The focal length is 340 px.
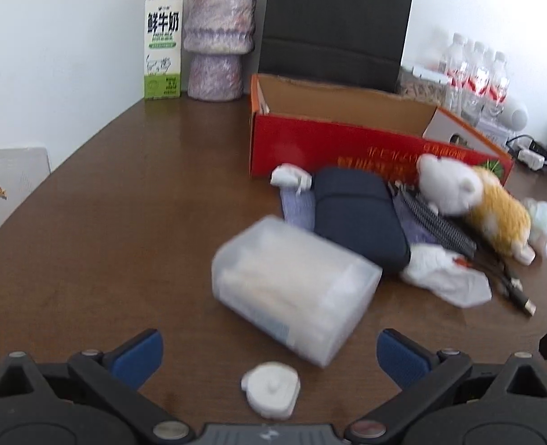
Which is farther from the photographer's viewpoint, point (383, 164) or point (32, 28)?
point (32, 28)

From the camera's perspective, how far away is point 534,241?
29.3cm

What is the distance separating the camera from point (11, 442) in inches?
1.55

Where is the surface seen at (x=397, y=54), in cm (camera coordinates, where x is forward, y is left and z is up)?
(53.1, -22.3, 30.9)

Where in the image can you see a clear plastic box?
(292,275)

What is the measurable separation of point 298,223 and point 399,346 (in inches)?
6.95

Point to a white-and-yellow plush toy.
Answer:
(472, 199)

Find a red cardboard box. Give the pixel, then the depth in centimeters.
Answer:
(345, 149), 33.4 centimeters

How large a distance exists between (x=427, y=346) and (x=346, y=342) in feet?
0.192

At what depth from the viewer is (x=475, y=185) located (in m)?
0.284

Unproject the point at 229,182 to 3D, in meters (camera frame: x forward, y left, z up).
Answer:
(0.344, 0.045, 0.042)

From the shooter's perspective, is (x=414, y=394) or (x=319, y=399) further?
(x=319, y=399)

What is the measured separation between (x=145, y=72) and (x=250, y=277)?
1.829ft

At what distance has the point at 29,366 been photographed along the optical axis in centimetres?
7.0

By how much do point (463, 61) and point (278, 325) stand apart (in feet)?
2.344

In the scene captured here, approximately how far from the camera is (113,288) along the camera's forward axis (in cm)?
21.2

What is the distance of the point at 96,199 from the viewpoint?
0.976ft

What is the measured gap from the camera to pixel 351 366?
0.183m

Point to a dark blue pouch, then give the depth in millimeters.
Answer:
[355, 217], 252 millimeters

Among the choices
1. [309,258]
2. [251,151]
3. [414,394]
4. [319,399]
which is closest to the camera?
[414,394]

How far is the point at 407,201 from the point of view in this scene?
262mm
